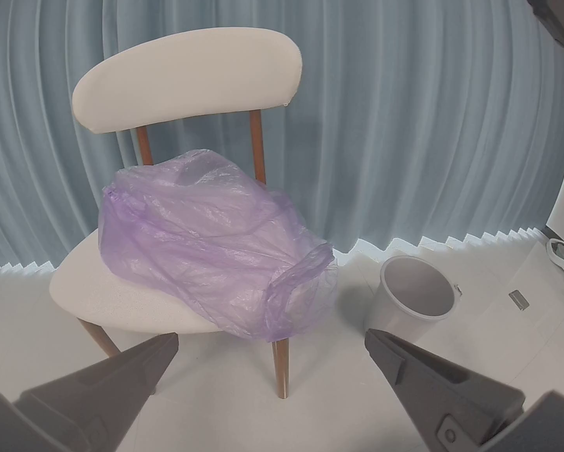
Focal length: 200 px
Give me the range from the camera to the spot at pixel 434,287.
Answer:
19.8 inches
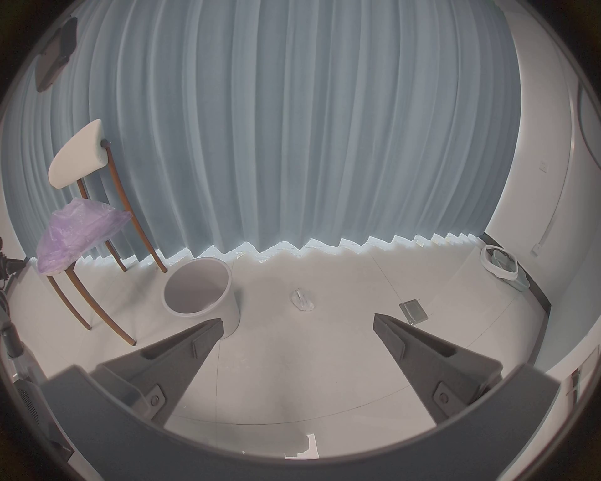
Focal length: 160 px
Give me the range from the camera to the spot at pixel 210,300.
Answer:
22.7 inches
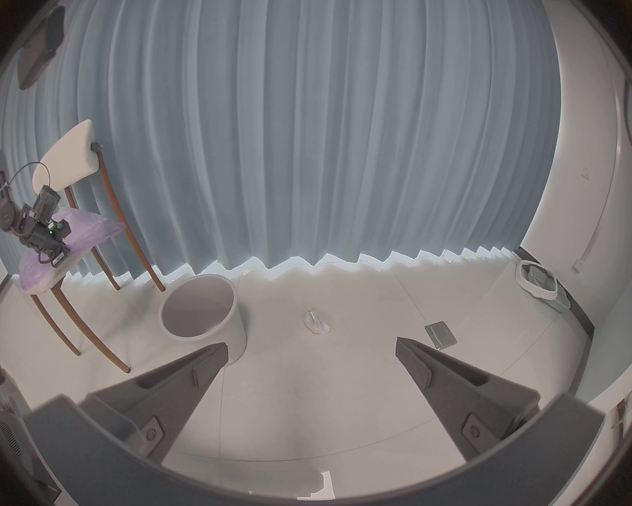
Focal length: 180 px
Give me the range from the camera to the spot at pixel 263,341.
Answer:
22.1 inches
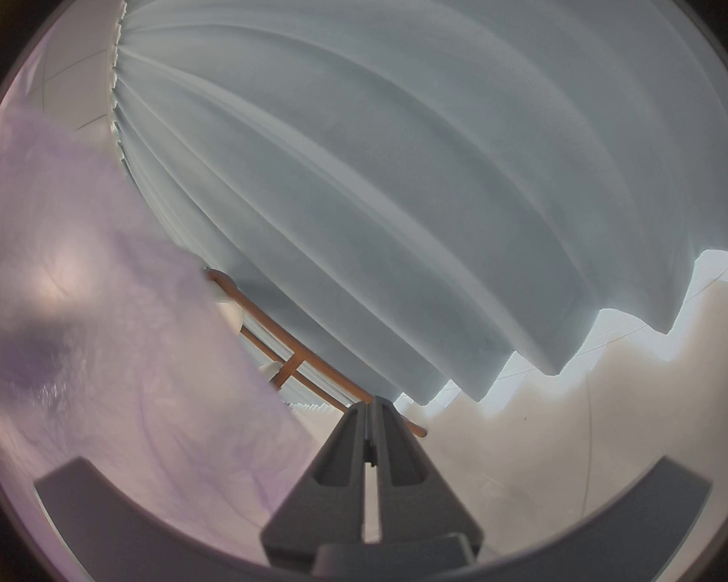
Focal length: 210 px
Give me the range from the camera to the spot at pixel 470,403.
Answer:
15.8 inches
